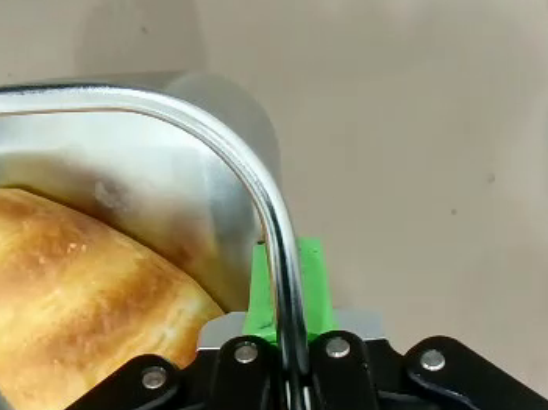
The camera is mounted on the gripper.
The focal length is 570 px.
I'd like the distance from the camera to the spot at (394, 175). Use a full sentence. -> The distance from the camera to the spot at (394, 175) is 0.288 m.
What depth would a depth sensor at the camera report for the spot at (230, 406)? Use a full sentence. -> The estimated depth of the spot at (230, 406) from the camera is 0.094 m.
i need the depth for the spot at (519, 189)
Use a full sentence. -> From the viewpoint of this photo, the spot at (519, 189) is 0.281 m away.
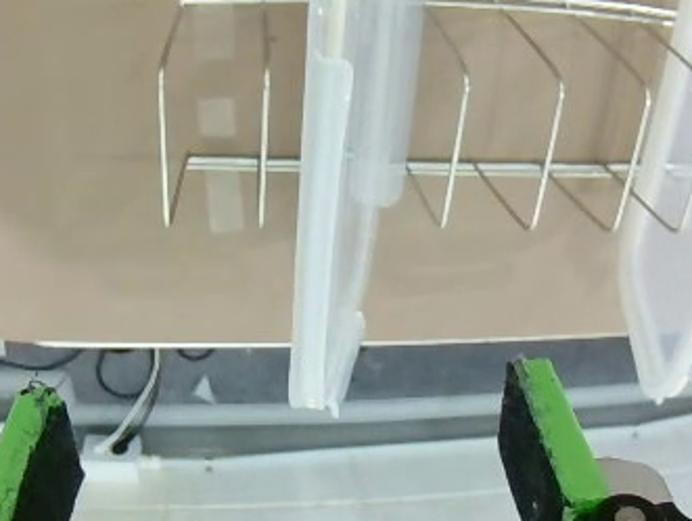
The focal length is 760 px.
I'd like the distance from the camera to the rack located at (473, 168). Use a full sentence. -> The distance from the camera to the rack located at (473, 168) is 0.396 m.
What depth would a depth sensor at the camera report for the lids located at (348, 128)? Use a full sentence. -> The estimated depth of the lids located at (348, 128) from the camera is 0.211 m.
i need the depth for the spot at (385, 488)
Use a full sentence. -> From the viewpoint of this photo, the spot at (385, 488) is 1.621 m away.
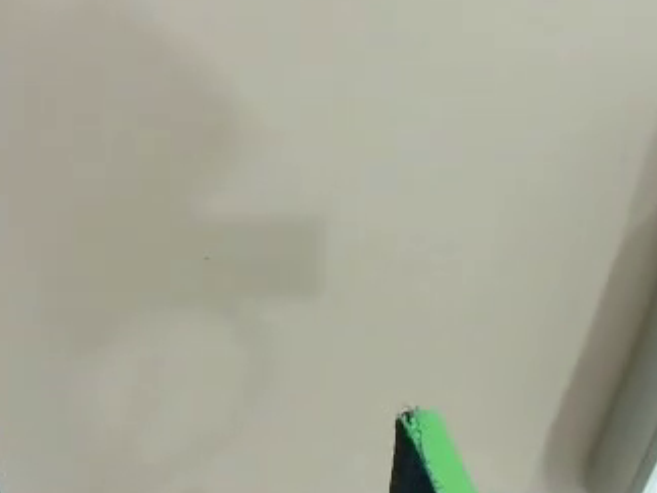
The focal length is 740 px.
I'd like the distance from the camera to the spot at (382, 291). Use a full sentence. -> The distance from the camera to the spot at (382, 291) is 0.257 m.
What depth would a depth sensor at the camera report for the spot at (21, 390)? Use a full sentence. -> The estimated depth of the spot at (21, 390) from the camera is 0.249 m.
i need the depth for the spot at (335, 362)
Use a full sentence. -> From the viewpoint of this photo, the spot at (335, 362) is 0.263 m away.
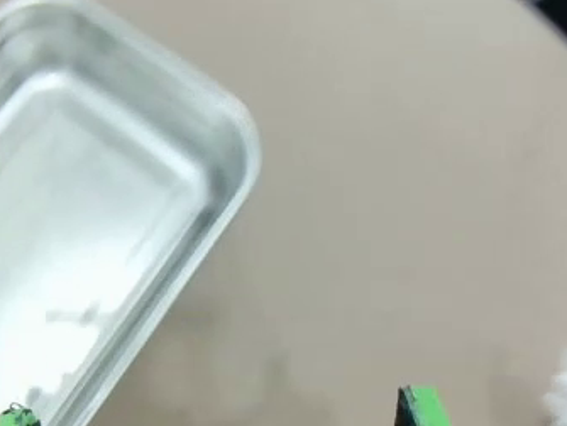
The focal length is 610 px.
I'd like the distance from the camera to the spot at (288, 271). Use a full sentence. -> The distance from the camera to the spot at (288, 271) is 0.291 m.
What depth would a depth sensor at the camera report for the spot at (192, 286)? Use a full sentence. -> The estimated depth of the spot at (192, 286) from the camera is 0.278 m.
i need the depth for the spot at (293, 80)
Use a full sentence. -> From the viewpoint of this photo, the spot at (293, 80) is 0.314 m away.
